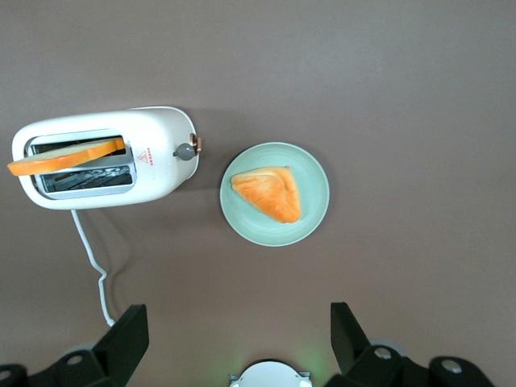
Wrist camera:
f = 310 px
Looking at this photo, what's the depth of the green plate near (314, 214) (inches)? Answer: 23.2 in
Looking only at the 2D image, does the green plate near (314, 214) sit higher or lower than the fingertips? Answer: higher
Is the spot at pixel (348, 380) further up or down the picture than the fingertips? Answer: down
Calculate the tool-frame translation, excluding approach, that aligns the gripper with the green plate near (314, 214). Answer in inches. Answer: 4.3 in right / 1.6 in down
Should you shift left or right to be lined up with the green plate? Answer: right
